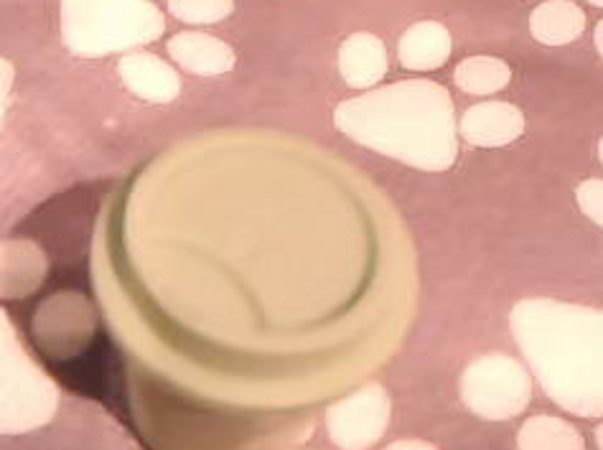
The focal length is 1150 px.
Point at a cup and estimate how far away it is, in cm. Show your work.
Pixel: (253, 263)
Opposite edges: (113, 336), (412, 244)
Size in the image = √((412 − 113)² + (336 − 244)²) = 313 px
True size ≈ 3.5 cm
Depth = focal length × true size ÷ size in the image = 1150 × 3.5 ÷ 313 = 12.9 cm
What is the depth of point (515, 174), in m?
0.182
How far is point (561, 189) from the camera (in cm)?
18.1
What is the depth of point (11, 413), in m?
0.155
